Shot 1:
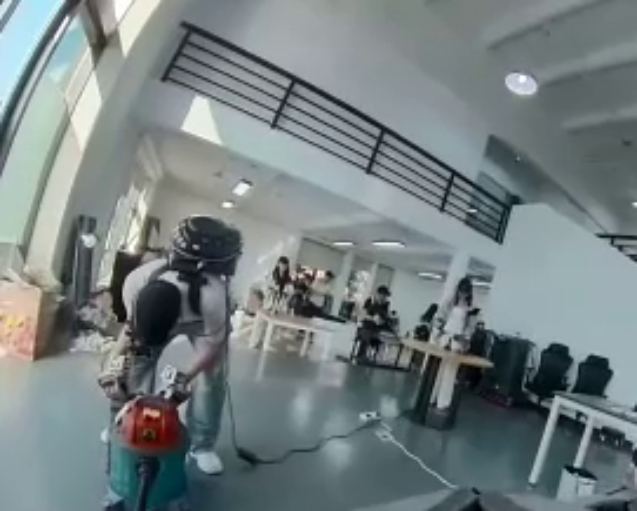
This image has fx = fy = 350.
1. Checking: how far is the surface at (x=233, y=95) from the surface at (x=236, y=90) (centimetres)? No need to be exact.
8 cm.
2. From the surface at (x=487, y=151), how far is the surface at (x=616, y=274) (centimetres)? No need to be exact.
424 cm.
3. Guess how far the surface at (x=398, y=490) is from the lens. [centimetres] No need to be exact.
182 cm.
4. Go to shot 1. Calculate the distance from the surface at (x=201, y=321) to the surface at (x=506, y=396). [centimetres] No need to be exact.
468 cm.
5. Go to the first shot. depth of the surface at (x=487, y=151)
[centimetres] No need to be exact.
727 cm.
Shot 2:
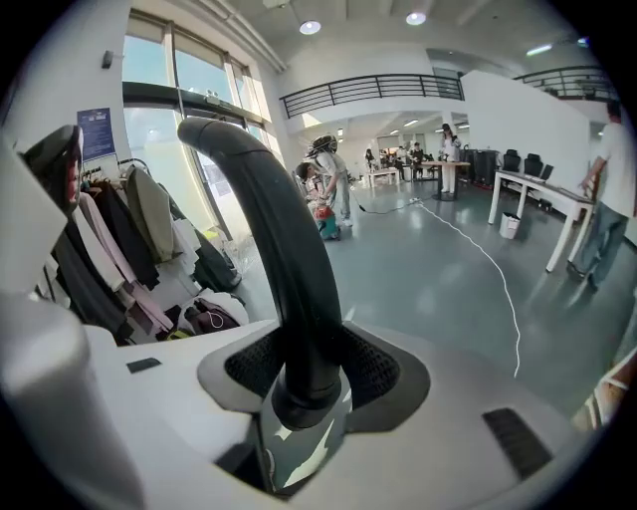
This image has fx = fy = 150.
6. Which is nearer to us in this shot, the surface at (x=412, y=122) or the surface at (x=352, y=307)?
The surface at (x=352, y=307).
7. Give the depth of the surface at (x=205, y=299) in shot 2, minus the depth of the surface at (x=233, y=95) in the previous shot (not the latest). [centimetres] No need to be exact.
-404 cm.
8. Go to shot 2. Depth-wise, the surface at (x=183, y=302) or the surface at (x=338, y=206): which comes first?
The surface at (x=183, y=302).
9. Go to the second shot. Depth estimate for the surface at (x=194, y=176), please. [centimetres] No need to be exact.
164 cm.
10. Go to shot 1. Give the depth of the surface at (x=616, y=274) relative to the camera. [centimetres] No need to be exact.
398 cm.
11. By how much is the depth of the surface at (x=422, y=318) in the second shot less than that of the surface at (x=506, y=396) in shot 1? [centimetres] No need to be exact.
369 cm.
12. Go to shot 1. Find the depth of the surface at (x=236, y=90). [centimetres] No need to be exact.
499 cm.
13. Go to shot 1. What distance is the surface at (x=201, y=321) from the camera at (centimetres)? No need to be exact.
175 cm.
